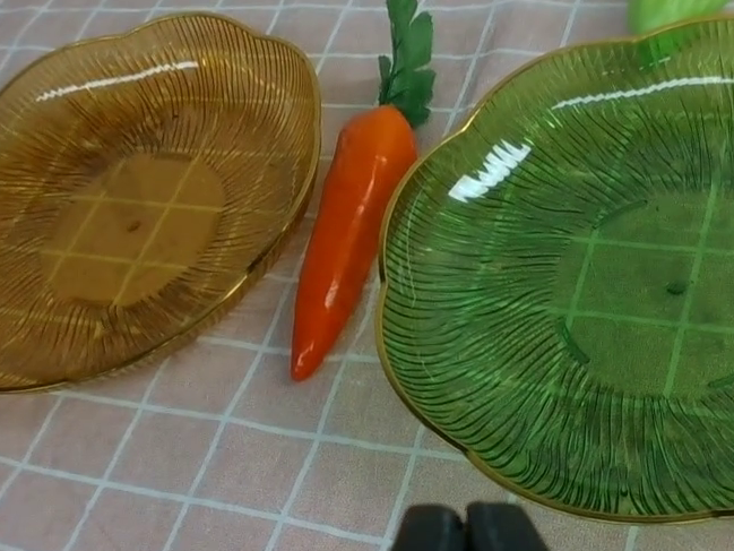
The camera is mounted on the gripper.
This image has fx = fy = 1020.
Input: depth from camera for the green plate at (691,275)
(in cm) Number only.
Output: 43.5
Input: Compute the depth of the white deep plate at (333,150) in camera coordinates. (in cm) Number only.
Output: white deep plate not visible
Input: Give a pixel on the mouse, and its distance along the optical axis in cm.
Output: mouse not found
